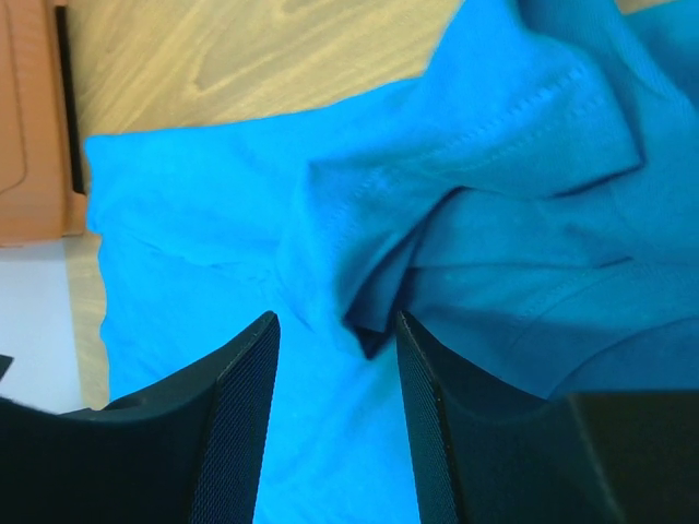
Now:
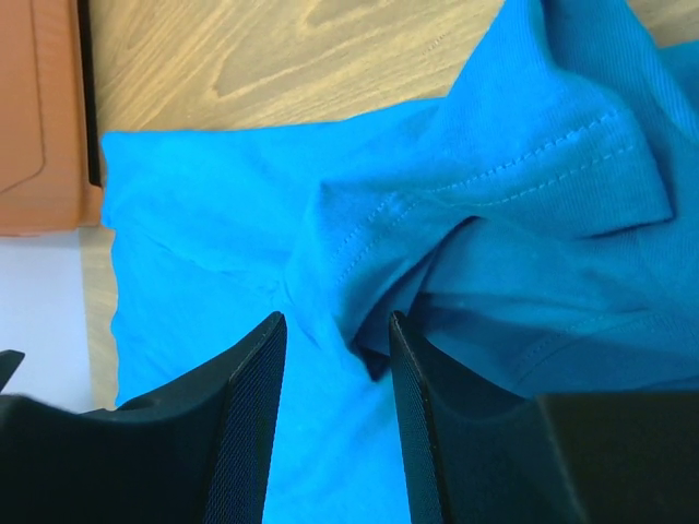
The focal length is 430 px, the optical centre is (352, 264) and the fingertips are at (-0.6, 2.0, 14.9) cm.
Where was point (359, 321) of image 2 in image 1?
[351, 299]
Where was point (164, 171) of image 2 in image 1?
[149, 171]
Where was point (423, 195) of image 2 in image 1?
[408, 167]
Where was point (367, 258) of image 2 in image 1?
[356, 232]
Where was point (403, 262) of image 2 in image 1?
[391, 235]
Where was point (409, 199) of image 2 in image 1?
[394, 173]
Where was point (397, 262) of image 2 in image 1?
[385, 235]
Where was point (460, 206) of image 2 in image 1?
[444, 174]
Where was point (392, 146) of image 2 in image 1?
[376, 122]
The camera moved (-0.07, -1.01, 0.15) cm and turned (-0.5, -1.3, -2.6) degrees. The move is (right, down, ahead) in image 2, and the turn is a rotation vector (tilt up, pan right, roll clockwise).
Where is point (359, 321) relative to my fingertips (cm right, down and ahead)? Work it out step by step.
Same point in image 1: (351, 299)
Lens distortion: small
Without the rotation = (351, 299) rotated by (0.5, 1.3, 2.6) degrees = (359, 295)
Disparity in y = 295 - 321 = -26 px
Pixels from centre = 295 - 264 = 31 px
Depth = (focal length × move down - pixels from centre × move ahead) / disparity = (430 × (-1.01) - 31 × 0.15) / (-26) = (-434.3 - 4.65) / (-26) = -438.95 / (-26) = 16.9 cm
Right of the camera = (x - centre x) × depth / focal length = (359 - 352) × 16.9 / 430 = 0.3 cm
Down from the camera = (y - centre y) × depth / focal length = (321 - 264) × 16.9 / 430 = 2.2 cm
From the fingertips = (right, down, depth) - fingertips = (0.3, 2.2, 16.9) - (-0.6, 2.0, 14.9) = (0.9, 0.2, 2.0) cm
If I closed now, would that point be between the fingertips? maybe
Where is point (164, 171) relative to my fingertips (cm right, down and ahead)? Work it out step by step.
Same point in image 1: (149, 171)
Lens distortion: small
Without the rotation = (149, 171) rotated by (0.5, 1.3, 2.6) degrees = (165, 159)
Disparity in y = 159 - 171 = -12 px
Pixels from centre = 159 - 264 = -105 px
Depth = (focal length × move down - pixels from centre × move ahead) / disparity = (430 × (-1.01) - (-105) × 0.15) / (-12) = (-434.3 - (-15.75)) / (-12) = -418.55 / (-12) = 34.9 cm
Right of the camera ≈ -15.4 cm
Down from the camera ≈ -7.5 cm
From the fingertips = (right, down, depth) - fingertips = (-15.4, -7.5, 34.9) - (-0.6, 2.0, 14.9) = (-14.8, -9.5, 20.0) cm
If I closed now, would that point be between the fingertips? no
